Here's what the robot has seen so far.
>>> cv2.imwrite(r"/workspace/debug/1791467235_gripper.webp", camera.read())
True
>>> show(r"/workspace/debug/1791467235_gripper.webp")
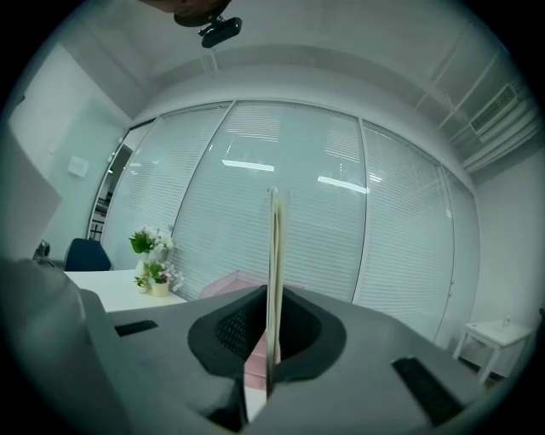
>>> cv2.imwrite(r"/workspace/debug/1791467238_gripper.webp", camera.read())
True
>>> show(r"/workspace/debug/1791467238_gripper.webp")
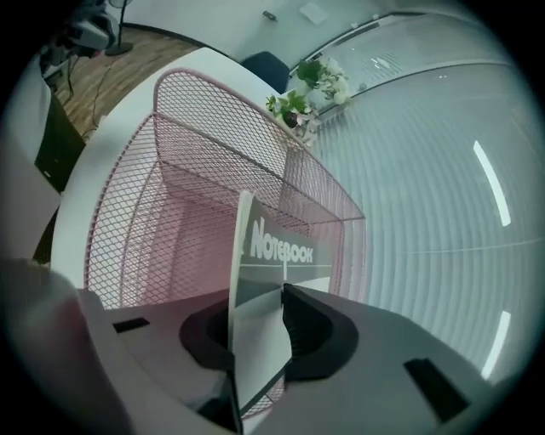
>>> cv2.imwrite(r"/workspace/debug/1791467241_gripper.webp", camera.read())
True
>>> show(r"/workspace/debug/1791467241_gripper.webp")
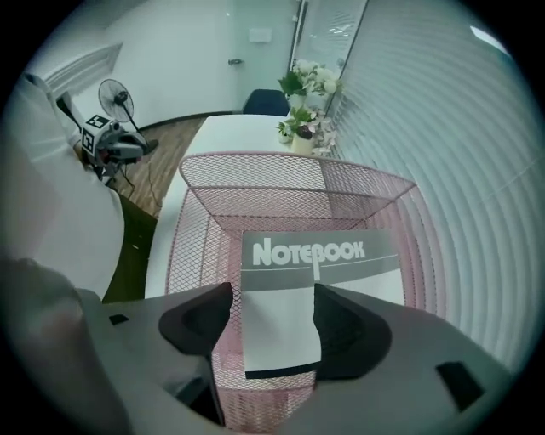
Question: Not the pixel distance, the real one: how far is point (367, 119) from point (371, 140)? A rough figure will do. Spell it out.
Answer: Seven centimetres.

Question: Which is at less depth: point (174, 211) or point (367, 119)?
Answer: Point (367, 119).

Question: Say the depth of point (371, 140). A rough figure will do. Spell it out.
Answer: Twenty-five centimetres.

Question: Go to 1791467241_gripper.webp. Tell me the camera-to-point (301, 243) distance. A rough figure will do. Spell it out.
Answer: Thirteen centimetres.

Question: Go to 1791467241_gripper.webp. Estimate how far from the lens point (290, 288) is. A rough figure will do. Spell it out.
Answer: Eleven centimetres.

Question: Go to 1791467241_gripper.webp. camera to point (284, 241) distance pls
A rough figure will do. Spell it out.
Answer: Thirteen centimetres.

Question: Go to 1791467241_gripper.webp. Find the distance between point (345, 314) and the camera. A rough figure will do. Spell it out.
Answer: Five centimetres.

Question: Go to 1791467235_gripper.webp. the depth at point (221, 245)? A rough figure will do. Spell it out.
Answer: Sixty-six centimetres.

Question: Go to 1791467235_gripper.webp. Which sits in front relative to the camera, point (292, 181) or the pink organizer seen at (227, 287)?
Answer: The pink organizer seen at (227, 287).

